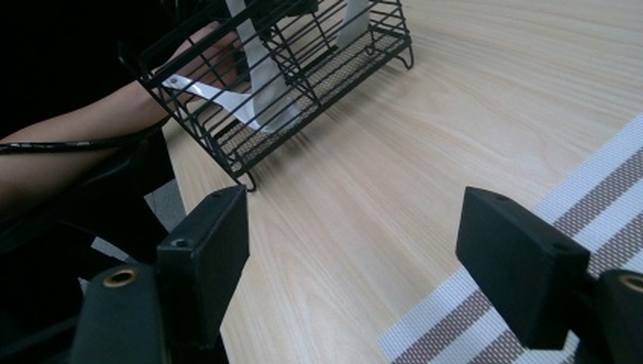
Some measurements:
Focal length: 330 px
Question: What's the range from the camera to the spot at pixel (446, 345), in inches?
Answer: 6.7 inches

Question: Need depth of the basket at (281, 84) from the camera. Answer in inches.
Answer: 10.4 inches

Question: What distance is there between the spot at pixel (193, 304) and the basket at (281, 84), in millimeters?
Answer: 222 millimeters

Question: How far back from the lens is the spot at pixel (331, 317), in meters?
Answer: 0.206 meters

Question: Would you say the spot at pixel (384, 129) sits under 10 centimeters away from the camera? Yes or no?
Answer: No

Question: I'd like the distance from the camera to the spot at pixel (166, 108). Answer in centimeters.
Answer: 23.5 centimeters

